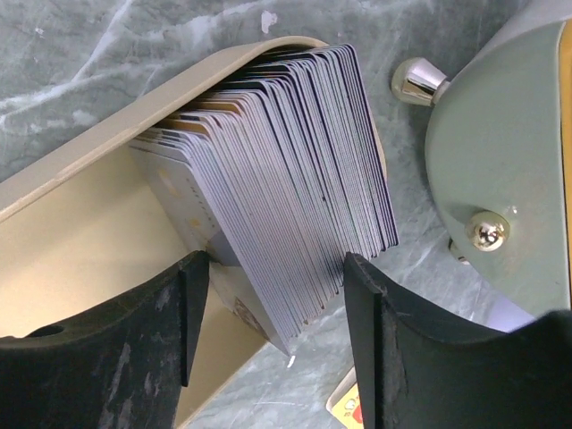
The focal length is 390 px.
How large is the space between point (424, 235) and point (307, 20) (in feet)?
0.581

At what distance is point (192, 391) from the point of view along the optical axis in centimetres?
15.3

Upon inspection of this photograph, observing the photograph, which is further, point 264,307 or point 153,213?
point 153,213

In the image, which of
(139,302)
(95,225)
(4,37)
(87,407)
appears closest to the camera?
(87,407)

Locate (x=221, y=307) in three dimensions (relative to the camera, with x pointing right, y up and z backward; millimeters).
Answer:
(-30, -43, -180)

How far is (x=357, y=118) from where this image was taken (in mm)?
134

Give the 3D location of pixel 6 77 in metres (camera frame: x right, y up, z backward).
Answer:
(-0.089, 0.044, -0.123)

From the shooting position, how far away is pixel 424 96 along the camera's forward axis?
20.8 cm

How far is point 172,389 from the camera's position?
0.337 feet

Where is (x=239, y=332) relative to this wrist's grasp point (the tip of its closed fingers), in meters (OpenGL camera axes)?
(-0.016, -0.033, -0.018)

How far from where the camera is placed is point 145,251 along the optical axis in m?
0.163

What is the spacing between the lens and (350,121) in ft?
0.438

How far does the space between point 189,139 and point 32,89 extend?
0.219 feet

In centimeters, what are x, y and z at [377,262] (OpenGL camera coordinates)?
(6.2, -3.2, -26.2)

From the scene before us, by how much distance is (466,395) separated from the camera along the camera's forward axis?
52 mm

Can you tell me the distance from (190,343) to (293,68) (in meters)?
0.090

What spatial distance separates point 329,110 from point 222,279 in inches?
2.96

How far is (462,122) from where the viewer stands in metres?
0.182

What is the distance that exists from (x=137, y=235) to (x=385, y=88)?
0.157 metres

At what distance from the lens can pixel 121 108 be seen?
0.476ft

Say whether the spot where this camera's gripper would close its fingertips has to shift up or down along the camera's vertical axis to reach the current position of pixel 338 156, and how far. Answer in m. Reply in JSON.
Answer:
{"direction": "up", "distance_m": 0.038}

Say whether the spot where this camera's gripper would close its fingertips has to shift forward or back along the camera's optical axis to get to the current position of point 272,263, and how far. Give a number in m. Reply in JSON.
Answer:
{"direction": "back", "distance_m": 0.022}

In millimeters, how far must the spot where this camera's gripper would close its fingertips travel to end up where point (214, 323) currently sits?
49

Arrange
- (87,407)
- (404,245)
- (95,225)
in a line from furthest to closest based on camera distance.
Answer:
(404,245) > (95,225) > (87,407)

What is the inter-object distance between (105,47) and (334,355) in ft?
0.724

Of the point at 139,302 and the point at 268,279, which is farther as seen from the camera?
the point at 268,279

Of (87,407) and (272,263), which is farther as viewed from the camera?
(272,263)
